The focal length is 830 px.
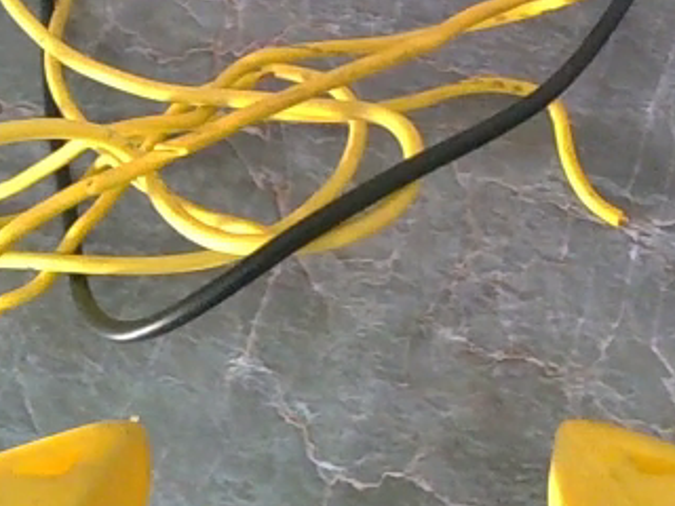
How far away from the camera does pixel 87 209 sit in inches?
6.81

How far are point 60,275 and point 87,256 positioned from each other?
0.018m

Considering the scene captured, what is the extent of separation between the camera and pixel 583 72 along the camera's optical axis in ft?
0.529

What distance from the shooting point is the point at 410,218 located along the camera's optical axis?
160 mm

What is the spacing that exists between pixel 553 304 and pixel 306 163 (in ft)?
0.183

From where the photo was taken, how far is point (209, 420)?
0.517 ft

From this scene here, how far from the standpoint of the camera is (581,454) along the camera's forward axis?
85 mm

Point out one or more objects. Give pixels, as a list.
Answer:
- cables (237, 148)

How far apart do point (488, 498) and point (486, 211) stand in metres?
0.051

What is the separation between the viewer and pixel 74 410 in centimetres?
16.3

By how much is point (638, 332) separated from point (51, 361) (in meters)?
0.111

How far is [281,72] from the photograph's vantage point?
165 mm

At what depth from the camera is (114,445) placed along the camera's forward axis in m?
0.085

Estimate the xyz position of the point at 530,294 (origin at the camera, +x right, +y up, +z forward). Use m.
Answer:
(0.035, -0.007, 0.152)

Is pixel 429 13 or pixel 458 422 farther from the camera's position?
pixel 429 13

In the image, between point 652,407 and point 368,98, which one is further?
point 368,98

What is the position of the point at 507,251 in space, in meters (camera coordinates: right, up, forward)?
(0.032, 0.000, 0.155)
